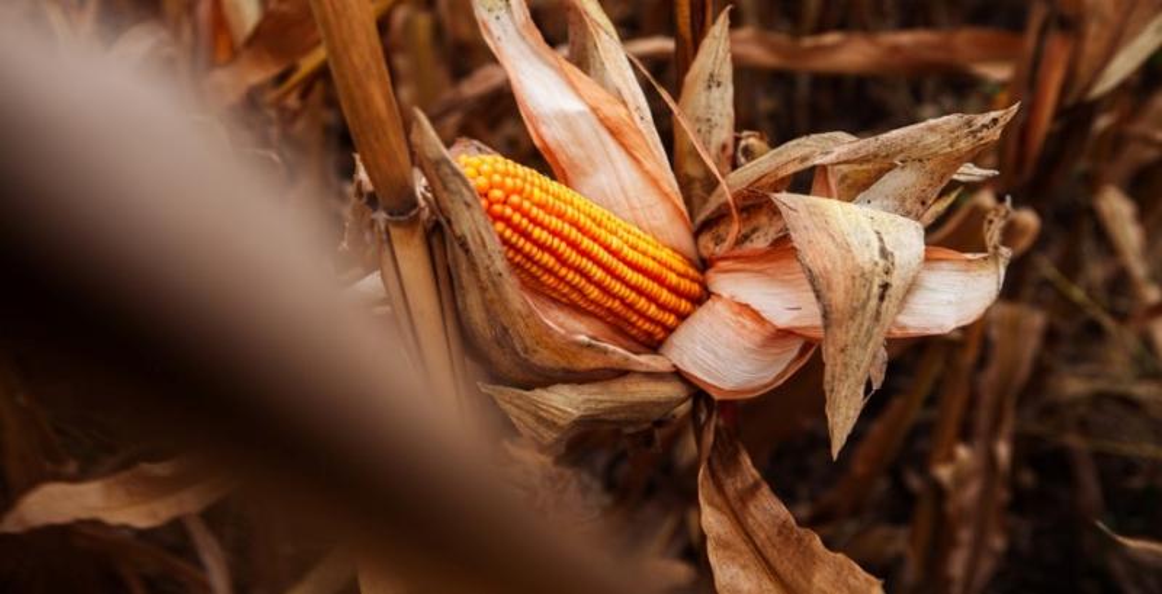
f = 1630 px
1. Quick check: width of the corn cob at 584,251? Roughly is fine.
47 mm.
